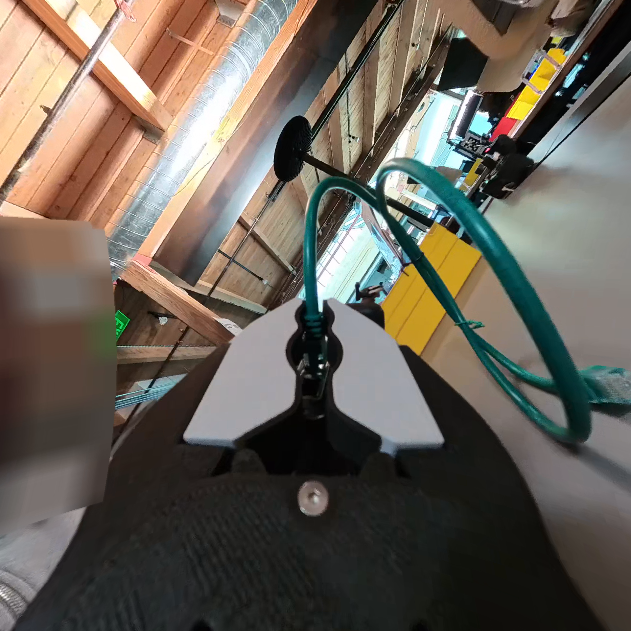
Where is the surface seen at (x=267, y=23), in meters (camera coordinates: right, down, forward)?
(-0.361, -2.188, 1.984)

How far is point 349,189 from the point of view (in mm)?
142

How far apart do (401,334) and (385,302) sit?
0.062 metres

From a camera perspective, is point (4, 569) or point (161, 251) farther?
point (161, 251)

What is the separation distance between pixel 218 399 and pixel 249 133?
121.16 inches

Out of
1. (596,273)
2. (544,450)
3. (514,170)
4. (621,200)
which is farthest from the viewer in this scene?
(514,170)

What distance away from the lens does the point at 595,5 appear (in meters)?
1.509

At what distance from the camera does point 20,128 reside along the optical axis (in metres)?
1.756

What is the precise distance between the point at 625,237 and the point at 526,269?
10.7 cm

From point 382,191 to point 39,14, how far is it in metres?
2.707

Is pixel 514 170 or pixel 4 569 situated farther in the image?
pixel 514 170

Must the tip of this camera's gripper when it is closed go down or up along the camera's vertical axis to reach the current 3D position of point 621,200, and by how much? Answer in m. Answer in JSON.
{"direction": "up", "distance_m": 0.075}

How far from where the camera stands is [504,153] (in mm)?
580

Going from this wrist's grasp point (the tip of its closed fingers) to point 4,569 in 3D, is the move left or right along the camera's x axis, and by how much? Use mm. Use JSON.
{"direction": "left", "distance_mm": 225}

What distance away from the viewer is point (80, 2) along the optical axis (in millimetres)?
1674

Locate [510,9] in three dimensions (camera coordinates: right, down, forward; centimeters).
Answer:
(18.6, -29.2, 25.2)

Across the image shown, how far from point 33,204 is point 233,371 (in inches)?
117.29

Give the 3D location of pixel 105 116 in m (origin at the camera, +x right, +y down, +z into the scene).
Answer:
(-1.666, -1.580, 2.105)

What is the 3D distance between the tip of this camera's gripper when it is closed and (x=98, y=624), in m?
0.123

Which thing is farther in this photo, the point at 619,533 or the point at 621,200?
the point at 621,200

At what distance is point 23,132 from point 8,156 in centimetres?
18.7

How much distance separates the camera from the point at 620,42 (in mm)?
1242

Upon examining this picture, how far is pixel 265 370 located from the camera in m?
0.085

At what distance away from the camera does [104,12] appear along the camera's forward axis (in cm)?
177.9

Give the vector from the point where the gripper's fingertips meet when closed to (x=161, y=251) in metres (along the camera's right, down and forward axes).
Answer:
(-1.467, -0.606, 2.383)

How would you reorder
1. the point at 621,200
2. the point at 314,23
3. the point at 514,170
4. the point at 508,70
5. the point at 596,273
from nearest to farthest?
the point at 596,273, the point at 621,200, the point at 514,170, the point at 508,70, the point at 314,23

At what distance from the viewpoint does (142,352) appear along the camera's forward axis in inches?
143.97
